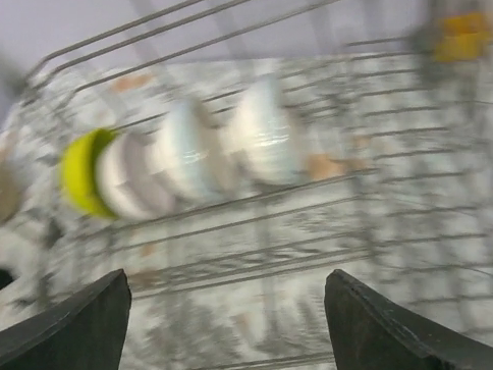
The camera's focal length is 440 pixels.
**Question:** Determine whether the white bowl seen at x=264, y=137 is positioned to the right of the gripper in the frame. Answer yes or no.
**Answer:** Yes

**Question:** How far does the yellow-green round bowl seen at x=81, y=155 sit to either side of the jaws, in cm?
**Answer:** 16.2 centimeters left

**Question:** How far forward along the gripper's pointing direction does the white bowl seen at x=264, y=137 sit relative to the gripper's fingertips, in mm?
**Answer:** Roughly 260 millimeters

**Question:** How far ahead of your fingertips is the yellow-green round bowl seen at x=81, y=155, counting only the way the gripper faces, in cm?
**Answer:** Roughly 29.0 centimeters

